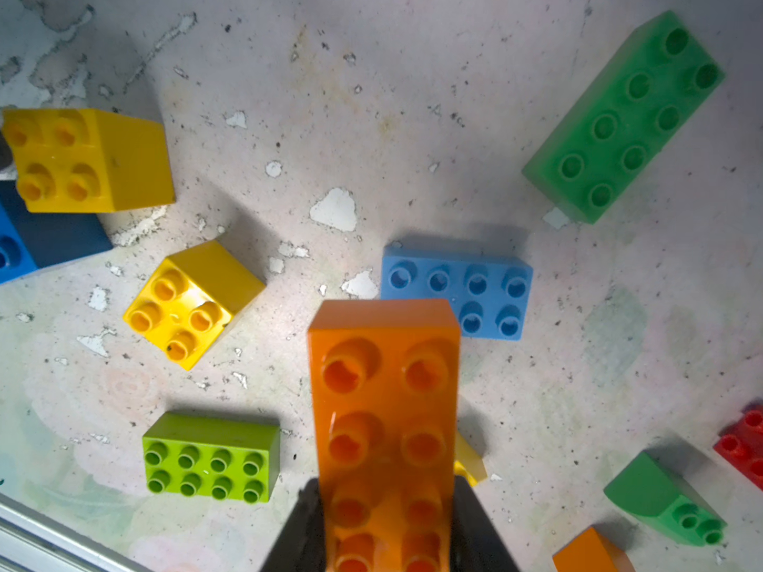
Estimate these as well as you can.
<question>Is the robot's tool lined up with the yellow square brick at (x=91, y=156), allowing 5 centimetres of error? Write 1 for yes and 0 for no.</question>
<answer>0</answer>
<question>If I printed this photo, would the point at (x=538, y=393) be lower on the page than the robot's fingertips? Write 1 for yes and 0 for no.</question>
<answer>0.</answer>
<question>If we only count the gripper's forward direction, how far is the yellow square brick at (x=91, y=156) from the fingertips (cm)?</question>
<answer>Approximately 6.3 centimetres.</answer>
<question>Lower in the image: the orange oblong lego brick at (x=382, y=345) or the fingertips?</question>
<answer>The fingertips are lower in the image.</answer>
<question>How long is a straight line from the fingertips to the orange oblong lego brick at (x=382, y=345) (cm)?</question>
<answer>That's about 4.6 centimetres.</answer>
